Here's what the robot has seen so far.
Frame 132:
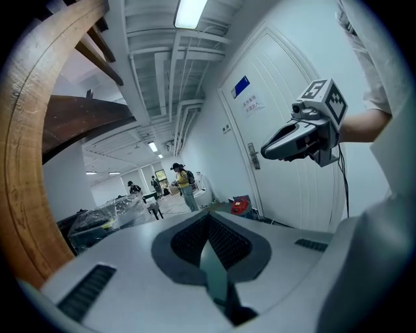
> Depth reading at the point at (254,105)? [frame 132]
0.89 metres
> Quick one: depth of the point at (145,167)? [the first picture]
4.94 metres
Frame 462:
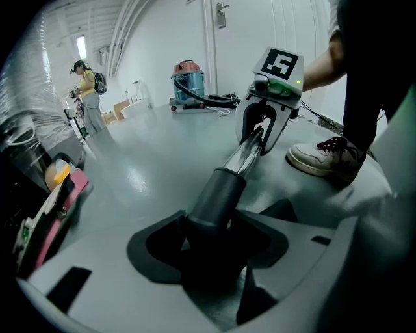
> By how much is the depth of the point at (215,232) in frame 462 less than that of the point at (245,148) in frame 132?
1.19 metres
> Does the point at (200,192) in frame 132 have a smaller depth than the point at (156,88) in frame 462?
no
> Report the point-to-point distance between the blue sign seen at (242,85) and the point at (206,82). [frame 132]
0.84 metres
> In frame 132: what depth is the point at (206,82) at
1.41 metres
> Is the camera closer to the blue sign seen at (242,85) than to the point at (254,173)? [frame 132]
yes
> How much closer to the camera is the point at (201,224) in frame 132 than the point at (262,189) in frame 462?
0.09 metres
